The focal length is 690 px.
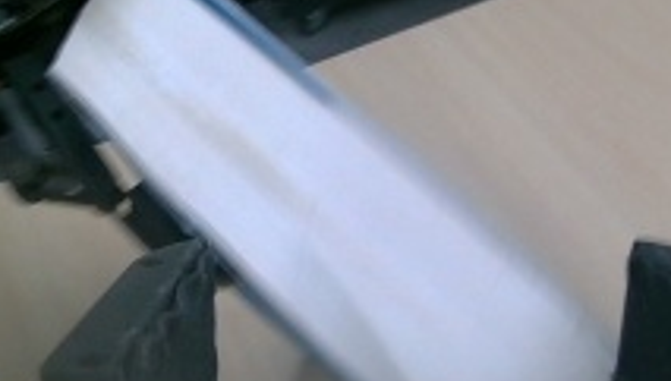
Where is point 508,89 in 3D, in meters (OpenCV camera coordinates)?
(0.125, -0.072, 0.496)

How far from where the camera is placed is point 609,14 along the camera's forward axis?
1.775ft

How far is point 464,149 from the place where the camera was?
46.2cm

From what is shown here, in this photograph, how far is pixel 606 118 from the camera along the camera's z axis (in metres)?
0.465

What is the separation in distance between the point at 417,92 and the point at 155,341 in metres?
0.445

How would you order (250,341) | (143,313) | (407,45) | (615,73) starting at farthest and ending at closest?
(407,45) > (615,73) > (250,341) > (143,313)

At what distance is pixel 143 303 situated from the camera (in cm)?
8.1

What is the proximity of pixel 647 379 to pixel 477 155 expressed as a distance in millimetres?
371

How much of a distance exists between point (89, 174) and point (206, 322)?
0.117 metres

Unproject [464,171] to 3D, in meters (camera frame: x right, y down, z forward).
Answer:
(0.085, -0.012, 0.449)

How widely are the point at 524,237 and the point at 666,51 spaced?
20.8 centimetres

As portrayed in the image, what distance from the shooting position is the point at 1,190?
48.9cm

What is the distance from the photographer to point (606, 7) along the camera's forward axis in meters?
0.547

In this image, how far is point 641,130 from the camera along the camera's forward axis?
17.88 inches

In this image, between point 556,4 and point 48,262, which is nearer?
point 48,262

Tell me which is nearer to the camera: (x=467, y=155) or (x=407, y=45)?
(x=467, y=155)

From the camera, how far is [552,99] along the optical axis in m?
0.484

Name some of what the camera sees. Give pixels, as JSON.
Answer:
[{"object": "page block", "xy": [370, 294]}]
